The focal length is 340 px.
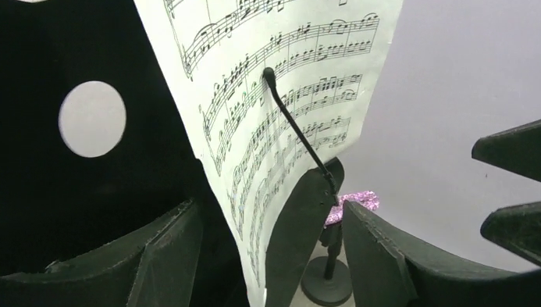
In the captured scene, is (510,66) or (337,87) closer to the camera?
(337,87)

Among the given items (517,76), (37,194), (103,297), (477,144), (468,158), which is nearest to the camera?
(103,297)

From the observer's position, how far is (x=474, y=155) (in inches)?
8.59

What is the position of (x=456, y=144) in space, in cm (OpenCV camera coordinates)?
(33.1, -1.7, 59.3)

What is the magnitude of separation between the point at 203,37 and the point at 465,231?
0.689 meters

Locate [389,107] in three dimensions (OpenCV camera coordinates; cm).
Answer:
(23.8, -9.1, 67.0)

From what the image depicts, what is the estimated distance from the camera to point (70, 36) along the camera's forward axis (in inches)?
3.40

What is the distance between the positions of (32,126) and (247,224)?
0.115 metres

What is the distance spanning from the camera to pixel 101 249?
88 millimetres

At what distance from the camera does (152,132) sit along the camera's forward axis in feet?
0.388

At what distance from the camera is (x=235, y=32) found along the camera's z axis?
0.152m

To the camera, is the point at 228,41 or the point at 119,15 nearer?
the point at 119,15

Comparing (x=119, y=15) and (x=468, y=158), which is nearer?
(x=119, y=15)

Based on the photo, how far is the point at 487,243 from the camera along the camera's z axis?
0.620 meters

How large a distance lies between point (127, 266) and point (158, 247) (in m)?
0.018

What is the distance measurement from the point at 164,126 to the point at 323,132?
0.561 feet

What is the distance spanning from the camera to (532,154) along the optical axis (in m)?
0.203

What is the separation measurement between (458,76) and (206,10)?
0.538m

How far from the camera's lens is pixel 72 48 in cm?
8.7

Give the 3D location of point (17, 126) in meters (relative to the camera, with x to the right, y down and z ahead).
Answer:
(-0.058, -0.006, 0.079)

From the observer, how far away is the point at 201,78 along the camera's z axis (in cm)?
12.5

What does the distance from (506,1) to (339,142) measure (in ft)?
1.223

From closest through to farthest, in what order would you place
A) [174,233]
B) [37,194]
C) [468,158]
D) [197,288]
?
[37,194], [174,233], [197,288], [468,158]
